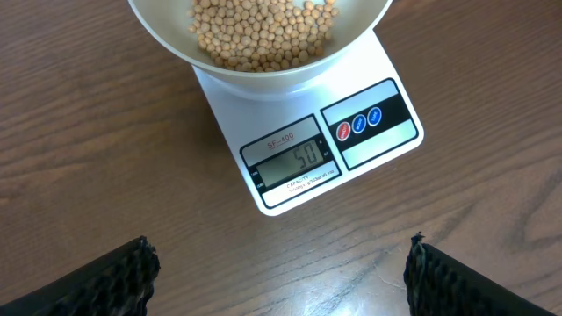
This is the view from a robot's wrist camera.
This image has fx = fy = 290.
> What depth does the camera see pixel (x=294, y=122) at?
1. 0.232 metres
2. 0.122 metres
1
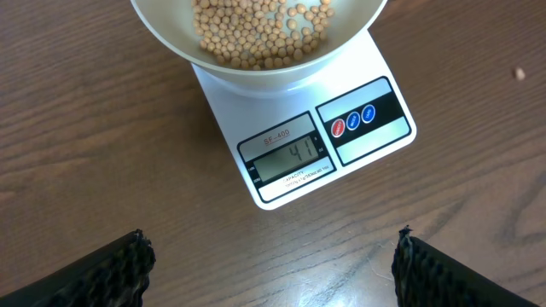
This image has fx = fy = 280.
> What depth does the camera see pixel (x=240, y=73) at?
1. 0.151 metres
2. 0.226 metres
1
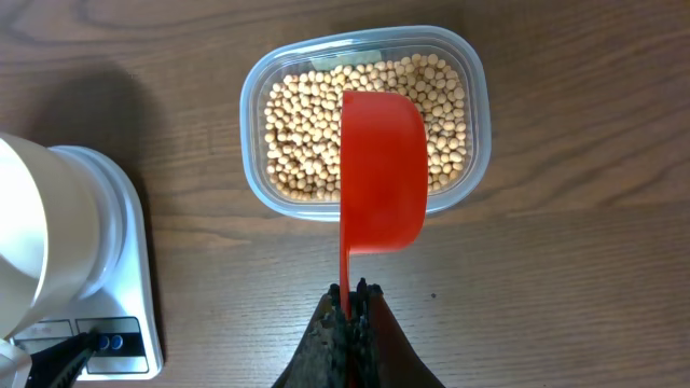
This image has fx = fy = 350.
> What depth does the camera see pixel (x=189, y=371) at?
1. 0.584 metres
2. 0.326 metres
2
